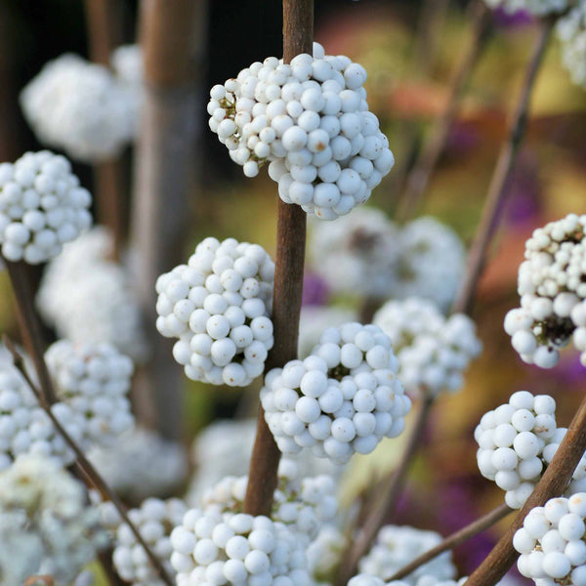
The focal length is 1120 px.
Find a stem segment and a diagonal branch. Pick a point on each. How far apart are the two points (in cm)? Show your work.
Stem segment: pixel (503, 177), depth ≈ 30.3 cm
Diagonal branch: pixel (455, 540), depth ≈ 22.9 cm
Gap in the image plane ≈ 8.5 cm
Depth gap = 30.3 − 22.9 = 7.4 cm
Distance = √(gap in the image plane² + depth gap²) = √(8.5² + 7.4²) = 11.3 cm
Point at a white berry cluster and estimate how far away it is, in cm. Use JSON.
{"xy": [304, 129], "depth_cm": 19.0}
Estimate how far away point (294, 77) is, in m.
0.193
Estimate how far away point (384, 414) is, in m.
0.210
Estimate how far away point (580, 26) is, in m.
0.272
